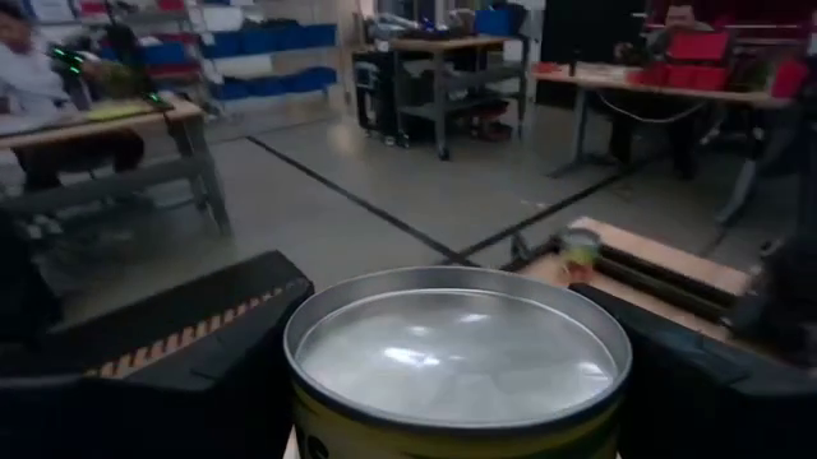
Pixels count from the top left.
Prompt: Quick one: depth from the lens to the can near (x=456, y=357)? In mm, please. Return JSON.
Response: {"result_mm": 91}

